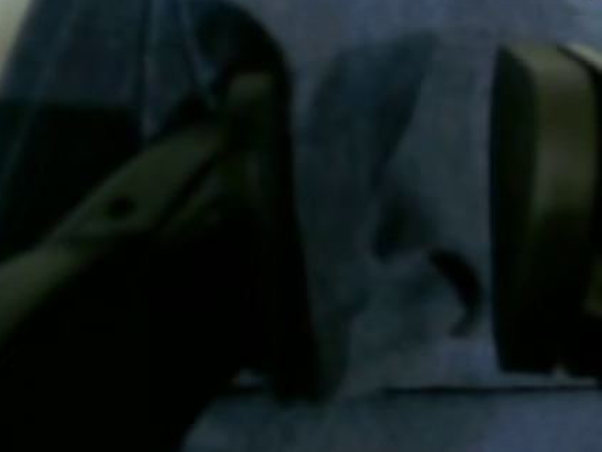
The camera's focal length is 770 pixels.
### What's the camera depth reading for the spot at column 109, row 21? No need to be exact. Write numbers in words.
Five inches

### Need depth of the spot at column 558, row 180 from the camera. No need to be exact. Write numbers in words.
Three inches

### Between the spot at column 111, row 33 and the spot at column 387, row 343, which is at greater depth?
The spot at column 387, row 343

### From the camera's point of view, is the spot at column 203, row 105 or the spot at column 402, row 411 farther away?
The spot at column 402, row 411

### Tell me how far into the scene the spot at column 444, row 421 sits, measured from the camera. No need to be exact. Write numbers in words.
Seven inches

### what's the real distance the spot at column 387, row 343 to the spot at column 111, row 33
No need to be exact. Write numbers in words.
Three inches

